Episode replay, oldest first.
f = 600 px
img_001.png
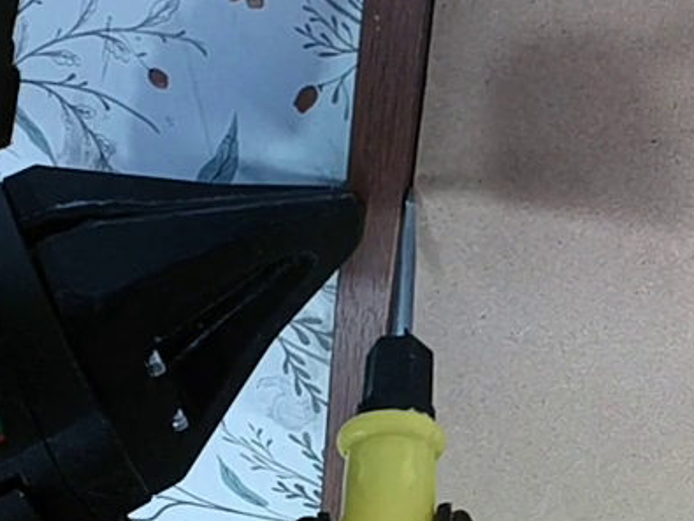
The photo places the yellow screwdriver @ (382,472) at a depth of 9 centimetres.
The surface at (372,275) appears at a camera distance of 16 centimetres.
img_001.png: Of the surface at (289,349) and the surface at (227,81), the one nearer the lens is the surface at (227,81).
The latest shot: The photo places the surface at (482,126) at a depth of 14 centimetres.
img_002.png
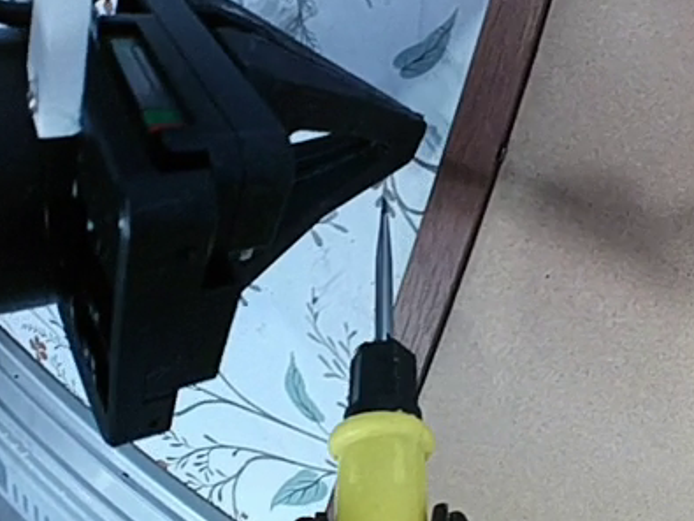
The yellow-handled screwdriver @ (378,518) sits 9 centimetres from the camera.
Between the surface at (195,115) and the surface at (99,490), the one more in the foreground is the surface at (195,115).
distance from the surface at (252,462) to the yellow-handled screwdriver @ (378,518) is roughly 17 centimetres
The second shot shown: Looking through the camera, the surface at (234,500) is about 25 centimetres away.
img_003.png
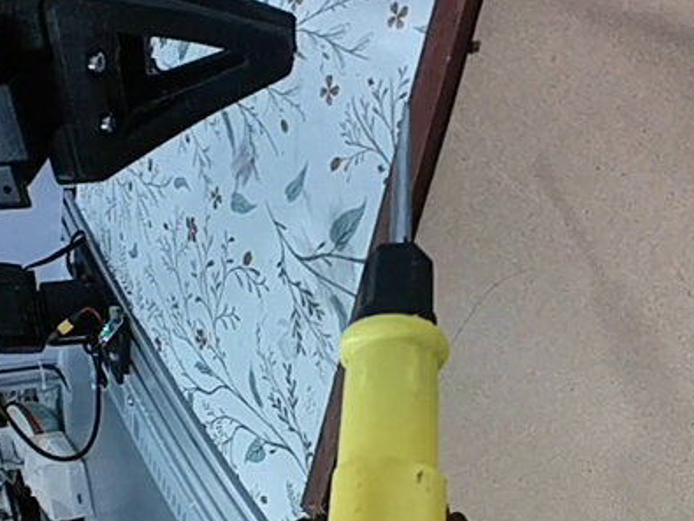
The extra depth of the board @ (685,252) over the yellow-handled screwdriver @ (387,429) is 6 centimetres.
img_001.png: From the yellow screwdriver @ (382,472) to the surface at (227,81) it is 12 centimetres.
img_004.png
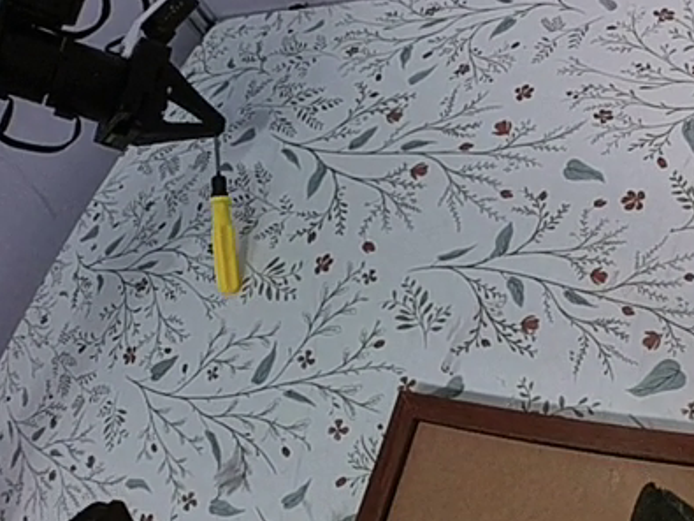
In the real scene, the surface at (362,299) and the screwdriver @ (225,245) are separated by 14 centimetres, point to point.
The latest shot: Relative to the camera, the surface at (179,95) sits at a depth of 47 centimetres.
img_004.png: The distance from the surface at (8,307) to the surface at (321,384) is 51 centimetres.
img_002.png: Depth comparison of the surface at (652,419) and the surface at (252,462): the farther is the surface at (252,462).
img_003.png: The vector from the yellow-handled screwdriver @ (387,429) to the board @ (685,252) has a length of 11 centimetres.
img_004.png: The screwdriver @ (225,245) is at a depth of 50 centimetres.
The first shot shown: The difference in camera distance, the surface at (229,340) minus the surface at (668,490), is -2 centimetres.
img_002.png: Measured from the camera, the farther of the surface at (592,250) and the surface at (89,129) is the surface at (592,250).
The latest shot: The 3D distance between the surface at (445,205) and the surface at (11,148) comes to 55 centimetres.
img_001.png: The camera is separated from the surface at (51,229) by 10 centimetres.
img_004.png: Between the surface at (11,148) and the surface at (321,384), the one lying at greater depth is the surface at (11,148).
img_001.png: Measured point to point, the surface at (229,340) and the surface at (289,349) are 6 centimetres apart.
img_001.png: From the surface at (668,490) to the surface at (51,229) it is 18 centimetres.
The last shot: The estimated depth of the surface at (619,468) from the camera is 28 centimetres.
